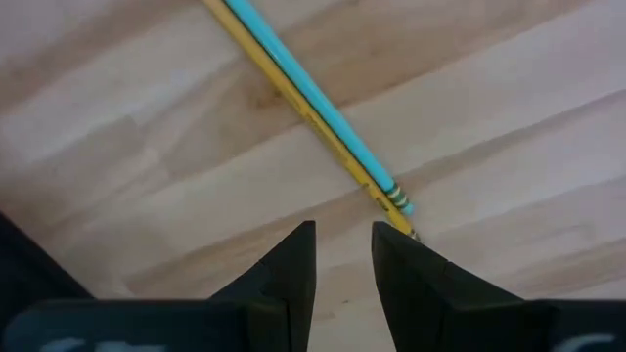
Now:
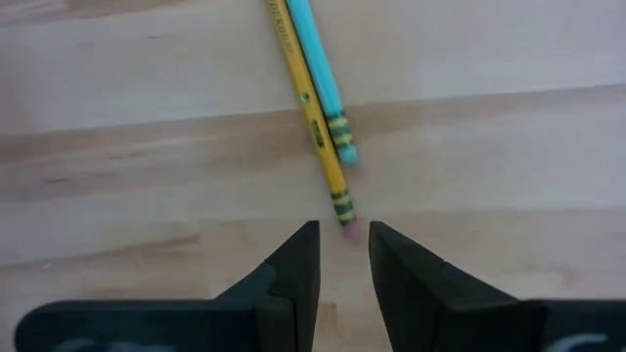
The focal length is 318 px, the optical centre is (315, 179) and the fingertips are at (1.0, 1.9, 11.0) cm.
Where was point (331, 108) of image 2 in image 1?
[386, 186]
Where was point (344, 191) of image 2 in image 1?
[411, 231]
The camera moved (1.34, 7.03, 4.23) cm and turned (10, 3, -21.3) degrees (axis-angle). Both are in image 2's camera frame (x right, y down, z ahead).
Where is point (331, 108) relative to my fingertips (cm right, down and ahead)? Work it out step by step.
In image 1: (386, 186)
Lens distortion: small
With the camera's turn undone = (386, 186) rotated by (-10, -3, 21.3) degrees = (353, 264)
Disparity in y = 264 − 108 = 156 px
Pixels from centre = 264 − 179 = 85 px
Depth = (focal length × move down − pixels from centre × move ahead) ÷ disparity = (318 × 7.03 − 85 × 4.23) ÷ 156 = (2235.54 − 359.55) ÷ 156 = 1875.99 ÷ 156 = 12.0 cm
Right of the camera = (x − centre x) × depth ÷ focal length = (331 − 315) × 12.0 ÷ 318 = 0.6 cm
Down from the camera = (y − centre y) × depth ÷ focal length = (108 − 179) × 12.0 ÷ 318 = -2.7 cm
Offset = (right, down, depth) − fingertips = (0.6, -2.7, 12.0) − (1.0, 1.9, 11.0) = (-0.4, -4.6, 1.0) cm
Between the fingers? no
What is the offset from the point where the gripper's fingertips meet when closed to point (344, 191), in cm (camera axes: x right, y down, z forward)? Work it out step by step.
In image 1: (411, 231)
Lens distortion: small
With the camera's turn undone = (411, 231) rotated by (-10, -3, 21.3) degrees = (361, 318)
Disparity in y = 318 − 191 = 127 px
Pixels from centre = 318 − 179 = 139 px
Depth = (focal length × move down − pixels from centre × move ahead) ÷ disparity = (318 × 7.03 − 139 × 4.23) ÷ 127 = (2235.54 − 587.97) ÷ 127 = 1647.57 ÷ 127 = 13.0 cm
Right of the camera = (x − centre x) × depth ÷ focal length = (344 − 315) × 13.0 ÷ 318 = 1.2 cm
Down from the camera = (y − centre y) × depth ÷ focal length = (191 − 179) × 13.0 ÷ 318 = 0.5 cm
Offset = (right, down, depth) − fingertips = (1.2, 0.5, 13.0) − (1.0, 1.9, 11.0) = (0.2, -1.4, 2.0) cm
Between the fingers? no
